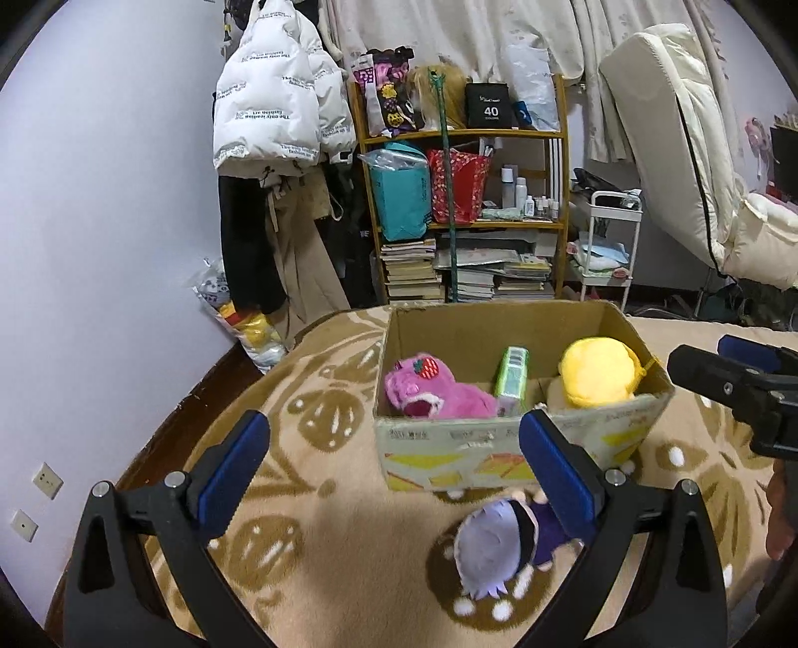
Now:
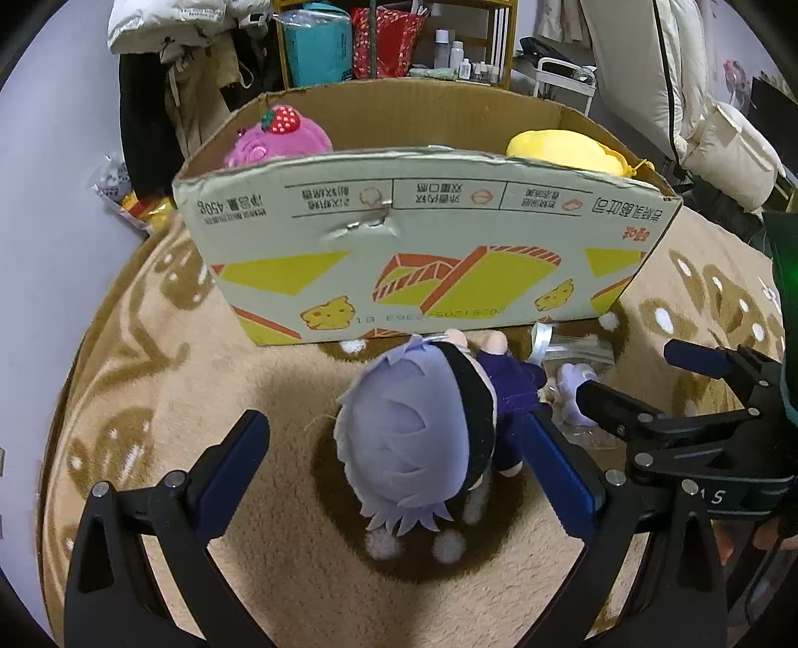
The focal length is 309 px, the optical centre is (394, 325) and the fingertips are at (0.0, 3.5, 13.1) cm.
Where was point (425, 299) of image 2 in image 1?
[503, 472]
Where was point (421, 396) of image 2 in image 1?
[499, 528]
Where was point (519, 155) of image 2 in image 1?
[567, 378]
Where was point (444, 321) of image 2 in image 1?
[512, 481]
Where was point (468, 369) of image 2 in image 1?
[524, 514]
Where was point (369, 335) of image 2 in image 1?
[467, 489]
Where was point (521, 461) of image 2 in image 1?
[551, 561]
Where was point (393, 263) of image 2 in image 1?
[488, 458]
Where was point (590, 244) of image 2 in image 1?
[605, 434]
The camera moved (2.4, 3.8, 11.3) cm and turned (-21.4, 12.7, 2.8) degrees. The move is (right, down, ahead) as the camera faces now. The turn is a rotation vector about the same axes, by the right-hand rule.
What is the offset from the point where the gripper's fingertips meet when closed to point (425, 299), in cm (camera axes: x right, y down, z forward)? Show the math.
Match in image 1: (503, 472)
Lens distortion: too large to triangulate
Depth by eye ≈ 15.0 cm
Right of the camera = (x - centre x) · depth / focal length = (425 - 394) · 15.0 / 309 = 1.5 cm
Down from the camera = (y - centre y) · depth / focal length = (299 - 325) · 15.0 / 309 = -1.3 cm
Offset = (right, down, depth) - fingertips = (1.5, -1.3, 15.0) - (0.0, 3.5, 13.1) = (1.5, -4.8, 1.9) cm
Between the fingers? no
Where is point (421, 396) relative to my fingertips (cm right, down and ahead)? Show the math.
Match in image 1: (499, 528)
Lens distortion: too large to triangulate
Depth by eye ≈ 10.2 cm
Right of the camera = (x - centre x) · depth / focal length = (421 - 394) · 10.2 / 309 = 0.9 cm
Down from the camera = (y - centre y) · depth / focal length = (396 - 325) · 10.2 / 309 = 2.3 cm
Offset = (right, down, depth) - fingertips = (0.9, 2.3, 10.2) - (0.0, 3.5, 13.1) = (0.9, -1.2, -2.9) cm
Between the fingers? no
